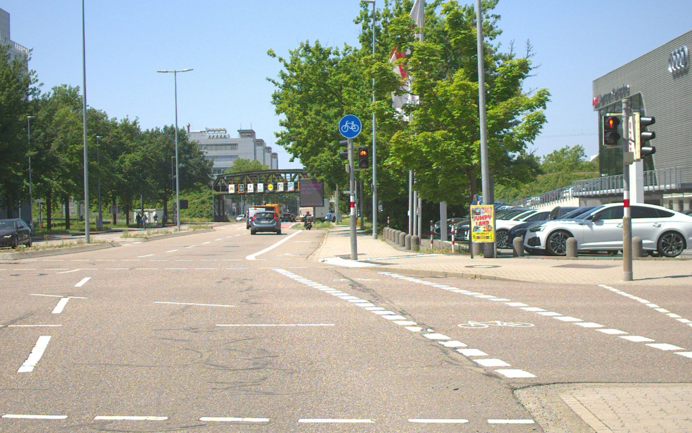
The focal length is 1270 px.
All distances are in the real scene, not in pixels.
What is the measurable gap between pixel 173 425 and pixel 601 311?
9141mm

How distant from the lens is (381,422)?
8625 millimetres

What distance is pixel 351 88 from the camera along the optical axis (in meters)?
65.7

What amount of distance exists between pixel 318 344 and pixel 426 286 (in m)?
8.72

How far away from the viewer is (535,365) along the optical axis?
1141 cm

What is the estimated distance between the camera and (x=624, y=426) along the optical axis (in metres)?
8.34

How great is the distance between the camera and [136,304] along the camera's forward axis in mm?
18393

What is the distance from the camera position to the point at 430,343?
43.2 feet

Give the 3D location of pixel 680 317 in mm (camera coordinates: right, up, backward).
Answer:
(4126, -1240, -15656)

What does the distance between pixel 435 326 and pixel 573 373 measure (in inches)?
150

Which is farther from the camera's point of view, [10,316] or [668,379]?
[10,316]

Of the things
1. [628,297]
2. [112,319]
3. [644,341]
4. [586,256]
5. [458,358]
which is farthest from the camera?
[586,256]

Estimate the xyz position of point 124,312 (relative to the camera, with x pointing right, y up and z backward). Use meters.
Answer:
(-2.95, -1.26, -16.87)

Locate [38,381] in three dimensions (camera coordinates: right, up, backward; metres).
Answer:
(-2.55, -1.36, -10.51)

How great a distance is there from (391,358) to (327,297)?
767 centimetres

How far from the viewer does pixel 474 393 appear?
983 centimetres

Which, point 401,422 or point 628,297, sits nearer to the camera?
point 401,422

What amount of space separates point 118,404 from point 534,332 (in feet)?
20.2

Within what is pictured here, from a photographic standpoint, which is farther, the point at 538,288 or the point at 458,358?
the point at 538,288

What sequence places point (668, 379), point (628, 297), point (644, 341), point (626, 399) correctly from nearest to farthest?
1. point (626, 399)
2. point (668, 379)
3. point (644, 341)
4. point (628, 297)

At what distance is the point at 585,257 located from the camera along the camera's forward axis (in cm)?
2857

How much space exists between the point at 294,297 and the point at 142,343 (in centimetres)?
648

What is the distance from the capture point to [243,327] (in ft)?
48.7
